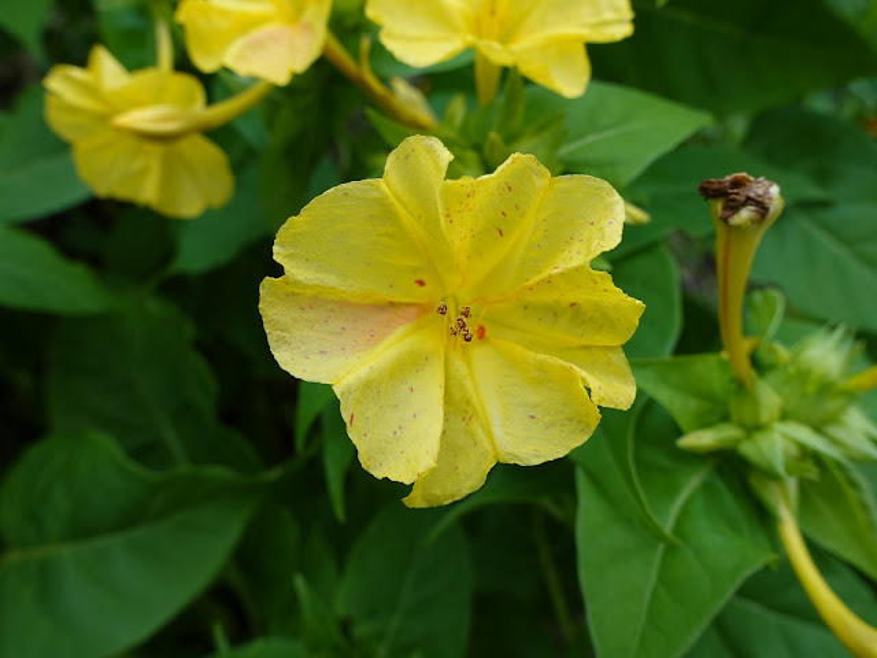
camera to the flower petal near (358, 247) distance pls
No need to be exact. Answer in a sentence.
I'd say 0.10 m.
How wide is the flower petal near (358, 247) from the gripper's point of view? No need to be exact. Tell me briefly.
0.01 m
